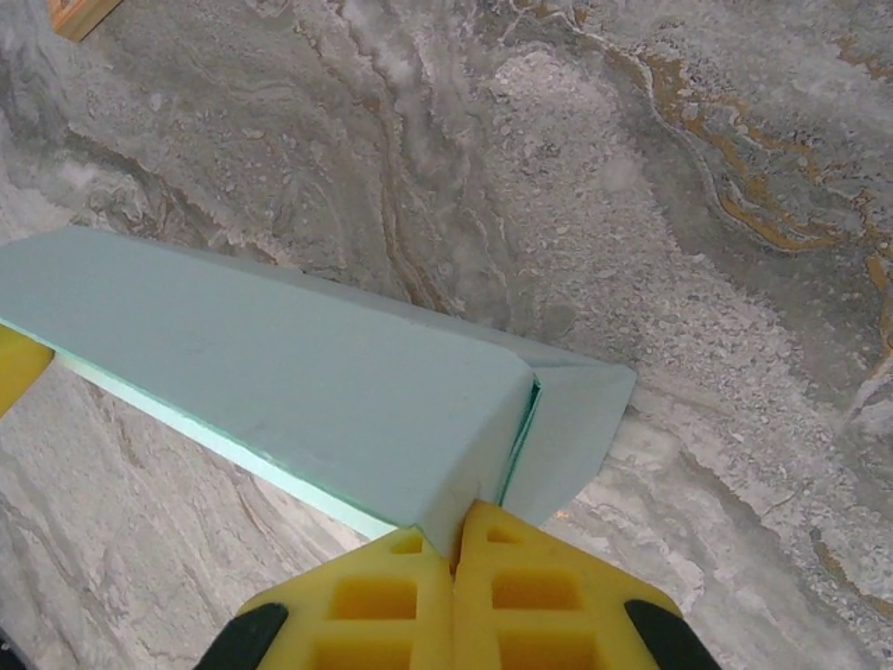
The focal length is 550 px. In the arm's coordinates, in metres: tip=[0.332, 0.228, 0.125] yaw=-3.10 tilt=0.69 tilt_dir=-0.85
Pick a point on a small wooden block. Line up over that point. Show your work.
Small wooden block: pixel (78, 21)
Going straight down, the gripper lands at: (589, 459)
Error right in the image ~ -0.293 m
Error up in the image ~ 0.247 m
Image right, in the arm's axes = (cos(yaw), sin(yaw)) = (cos(-3.10), sin(-3.10)) = (-0.999, -0.042)
Image up, in the arm's axes = (-sin(yaw), cos(yaw)) = (0.042, -0.999)
Move = error right * image right + error up * image up = -0.293 * (-0.999, -0.042) + 0.247 * (0.042, -0.999) = (0.303, -0.234) m
Target = tip + move = (0.332, 0.228) + (0.303, -0.234) = (0.635, -0.006) m
Distance to move = sqrt(0.303**2 + (-0.234)**2) = 0.383 m
Lined up to begin with (within 0.02 m)? 0.383 >= 0.02, so no
